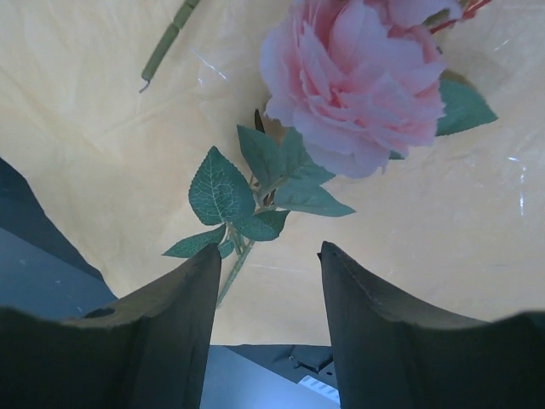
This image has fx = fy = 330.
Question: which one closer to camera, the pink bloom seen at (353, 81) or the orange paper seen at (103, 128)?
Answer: the pink bloom

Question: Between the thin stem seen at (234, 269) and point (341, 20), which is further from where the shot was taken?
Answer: the thin stem seen at (234, 269)

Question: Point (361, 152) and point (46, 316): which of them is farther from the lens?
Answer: point (46, 316)

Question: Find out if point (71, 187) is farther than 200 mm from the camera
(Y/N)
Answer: Y

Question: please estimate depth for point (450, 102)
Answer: roughly 161 mm

